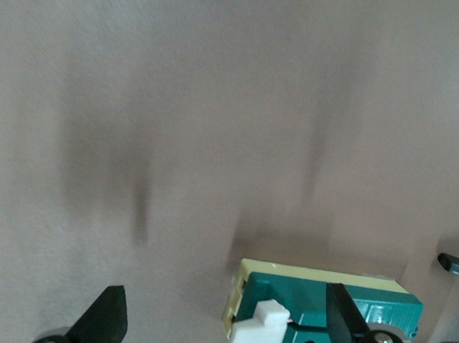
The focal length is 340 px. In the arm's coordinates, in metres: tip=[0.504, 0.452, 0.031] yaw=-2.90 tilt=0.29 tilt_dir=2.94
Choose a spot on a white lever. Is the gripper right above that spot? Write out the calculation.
White lever: pixel (260, 339)
Going straight down, the gripper lands at: (214, 258)
Offset right in the picture ≈ 0.014 m
Offset up in the picture ≈ -0.023 m
Picture right, in the arm's axes = (cos(yaw), sin(yaw)) = (cos(-2.90), sin(-2.90)) = (-0.971, -0.239)
Picture up, in the arm's axes = (-sin(yaw), cos(yaw)) = (0.239, -0.971)
Move = offset right × picture right + offset up × picture up = 0.014 × (-0.971, -0.239) + (-0.023) × (0.239, -0.971) = (-0.019, 0.019) m
Goal = tip + move = (0.504, 0.452) + (-0.019, 0.019) = (0.485, 0.471) m
Length of the move = √((-0.019)² + 0.019²) = 0.027 m
Lined up (within 0.02 m)? 0.027 ≥ 0.02, so no
